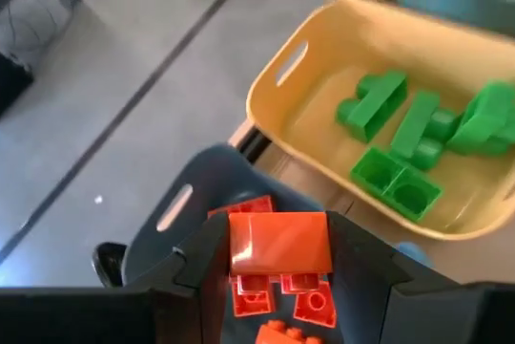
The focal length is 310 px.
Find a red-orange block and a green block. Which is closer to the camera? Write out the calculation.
Red-orange block: at (279, 240), depth ≈ 9.3 cm
Green block: at (383, 175), depth ≈ 25.5 cm
Compare the depths: 9.3 < 25.5
Closer to the camera: red-orange block
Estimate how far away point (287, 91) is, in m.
0.309
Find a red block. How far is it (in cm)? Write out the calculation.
Location: (257, 304)
Edge pixels: (232, 300), (272, 298)
Apparent size = √((272 - 232)² + (300 - 298)²) = 40 px
Physical size ≈ 3.5 cm
Distance = focal length × physical size / apparent size = 310 × 3.5 / 40 = 27.1 cm
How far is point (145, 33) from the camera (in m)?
1.959
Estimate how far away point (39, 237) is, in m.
1.637
